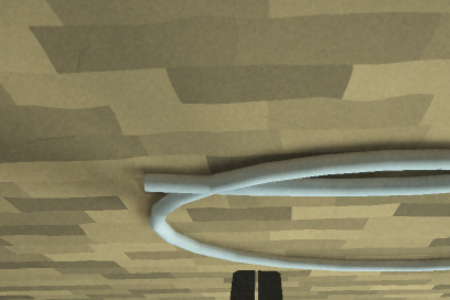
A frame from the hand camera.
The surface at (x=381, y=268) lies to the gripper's right.
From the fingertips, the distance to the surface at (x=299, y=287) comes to 96 millimeters.
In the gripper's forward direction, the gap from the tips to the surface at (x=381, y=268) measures 28 millimeters.
